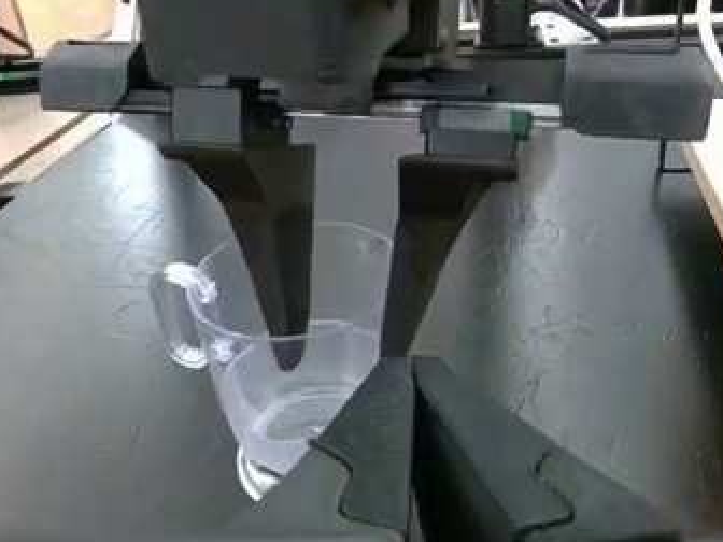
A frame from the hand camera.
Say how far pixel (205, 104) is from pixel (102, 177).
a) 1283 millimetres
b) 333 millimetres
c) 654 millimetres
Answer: b)
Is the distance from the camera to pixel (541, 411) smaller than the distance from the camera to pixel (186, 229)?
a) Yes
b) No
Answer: a)
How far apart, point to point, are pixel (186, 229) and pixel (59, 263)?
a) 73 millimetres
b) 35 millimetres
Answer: a)
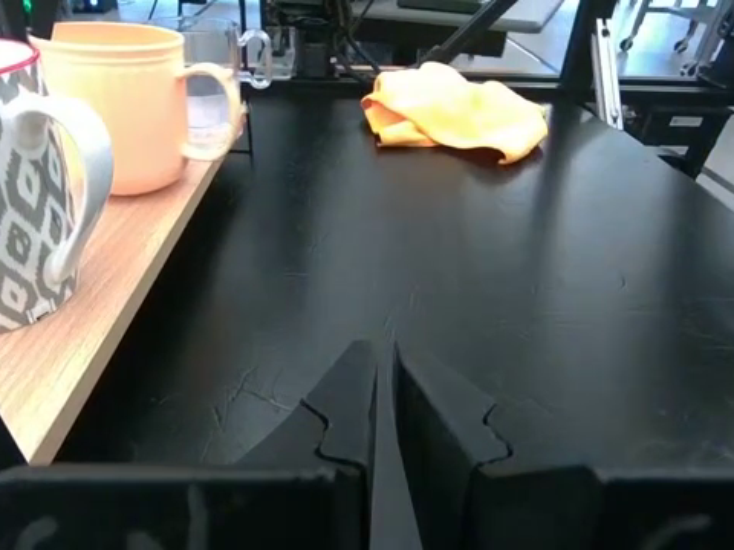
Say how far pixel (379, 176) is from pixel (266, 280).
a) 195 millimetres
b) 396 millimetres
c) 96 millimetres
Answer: a)
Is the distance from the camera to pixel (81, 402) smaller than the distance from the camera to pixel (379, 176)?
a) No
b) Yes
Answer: b)
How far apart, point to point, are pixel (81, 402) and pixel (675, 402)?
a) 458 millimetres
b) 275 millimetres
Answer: b)
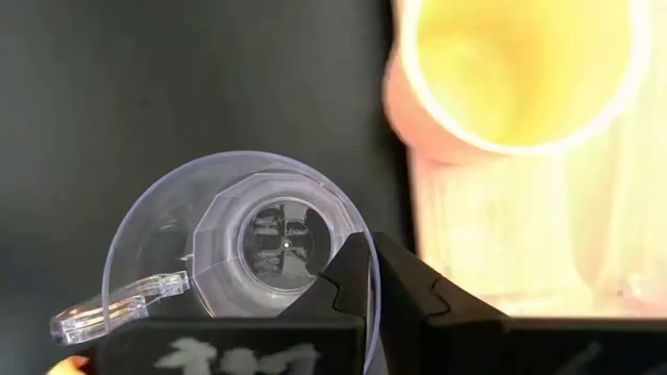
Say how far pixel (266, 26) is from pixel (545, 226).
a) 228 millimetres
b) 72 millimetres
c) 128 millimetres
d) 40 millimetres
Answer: a)
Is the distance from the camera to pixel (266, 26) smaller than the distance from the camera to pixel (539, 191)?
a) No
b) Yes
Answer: a)
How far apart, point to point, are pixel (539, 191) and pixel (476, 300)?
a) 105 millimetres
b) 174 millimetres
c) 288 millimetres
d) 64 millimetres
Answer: b)
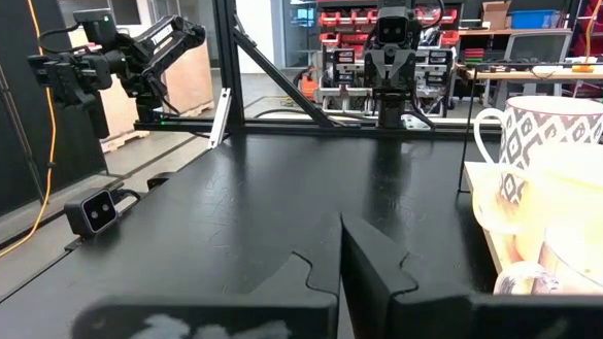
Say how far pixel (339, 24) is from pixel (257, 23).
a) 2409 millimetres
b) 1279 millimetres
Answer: a)
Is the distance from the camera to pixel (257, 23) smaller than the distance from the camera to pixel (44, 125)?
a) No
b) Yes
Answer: a)
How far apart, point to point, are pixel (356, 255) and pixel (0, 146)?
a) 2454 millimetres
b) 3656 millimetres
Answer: a)
